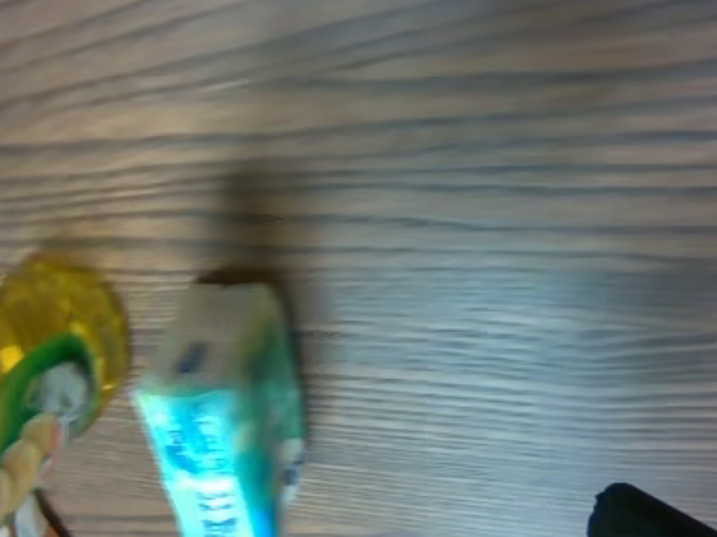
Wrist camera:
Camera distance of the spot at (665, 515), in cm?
8.2 centimeters

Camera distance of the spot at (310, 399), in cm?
19.5 centimeters

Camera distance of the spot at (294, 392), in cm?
18.1 centimeters

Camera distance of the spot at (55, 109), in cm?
16.0 centimeters

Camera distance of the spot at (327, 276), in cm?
17.0 centimeters

